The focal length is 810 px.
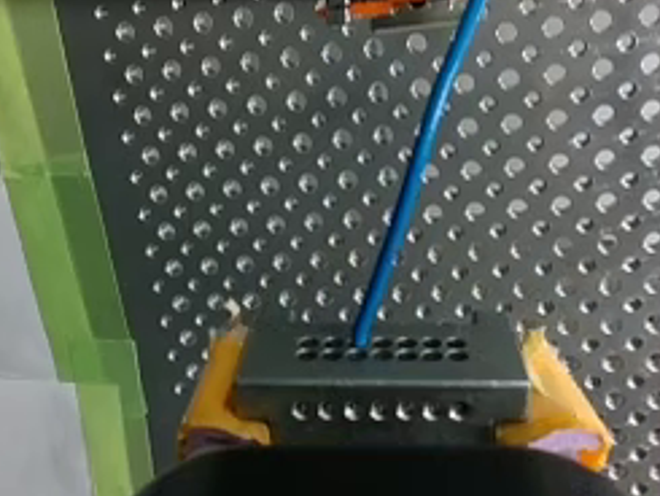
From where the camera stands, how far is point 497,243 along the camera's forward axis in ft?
1.260

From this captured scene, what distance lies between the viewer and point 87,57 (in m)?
0.405

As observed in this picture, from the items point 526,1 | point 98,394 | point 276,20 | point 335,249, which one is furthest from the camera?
point 98,394

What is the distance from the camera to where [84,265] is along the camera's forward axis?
443mm

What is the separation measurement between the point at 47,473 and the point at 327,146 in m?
0.272

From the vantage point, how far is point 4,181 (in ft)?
1.439

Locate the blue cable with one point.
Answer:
(429, 130)

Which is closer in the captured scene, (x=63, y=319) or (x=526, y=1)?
(x=526, y=1)

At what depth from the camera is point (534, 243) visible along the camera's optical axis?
380 millimetres

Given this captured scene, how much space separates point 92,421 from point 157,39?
222 millimetres

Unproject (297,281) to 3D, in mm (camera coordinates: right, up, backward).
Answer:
(-17, -17, -416)

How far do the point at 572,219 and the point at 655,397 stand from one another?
0.332 ft

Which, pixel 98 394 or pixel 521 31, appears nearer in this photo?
pixel 521 31

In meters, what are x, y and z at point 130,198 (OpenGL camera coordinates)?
(-0.102, 0.026, -0.424)

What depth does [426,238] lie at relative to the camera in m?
0.392

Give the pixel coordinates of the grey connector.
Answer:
[381,373]

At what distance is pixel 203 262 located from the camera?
0.426 metres

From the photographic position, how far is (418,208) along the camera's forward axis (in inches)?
15.28

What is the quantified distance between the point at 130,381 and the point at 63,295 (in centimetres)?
6.0
